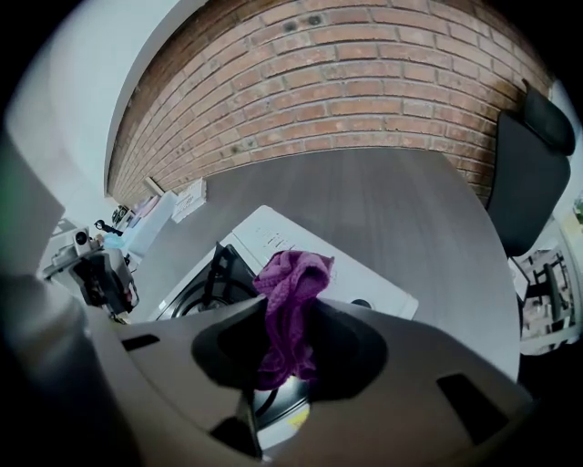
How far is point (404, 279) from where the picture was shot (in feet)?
0.567

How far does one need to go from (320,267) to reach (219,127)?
2.288 feet

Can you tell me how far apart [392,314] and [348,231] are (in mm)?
178

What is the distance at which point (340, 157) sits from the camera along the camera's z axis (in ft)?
1.390

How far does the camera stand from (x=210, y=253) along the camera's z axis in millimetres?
211

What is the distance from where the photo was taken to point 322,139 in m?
0.449

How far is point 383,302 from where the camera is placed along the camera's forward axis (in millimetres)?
106

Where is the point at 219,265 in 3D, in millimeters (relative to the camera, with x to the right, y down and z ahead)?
(-98, 51, 179)

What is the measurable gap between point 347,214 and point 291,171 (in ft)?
0.863

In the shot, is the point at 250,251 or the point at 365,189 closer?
the point at 250,251

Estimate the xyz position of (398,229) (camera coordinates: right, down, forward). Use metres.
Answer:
(0.209, -0.001, 0.224)

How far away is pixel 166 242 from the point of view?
45.5 centimetres

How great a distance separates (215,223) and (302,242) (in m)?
0.348

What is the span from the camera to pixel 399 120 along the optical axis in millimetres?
307

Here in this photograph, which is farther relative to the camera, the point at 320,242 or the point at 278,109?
the point at 278,109

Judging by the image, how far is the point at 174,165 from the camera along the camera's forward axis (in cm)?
71.6

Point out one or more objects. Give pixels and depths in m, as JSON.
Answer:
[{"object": "purple cloth", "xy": [291, 292], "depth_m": 0.082}]
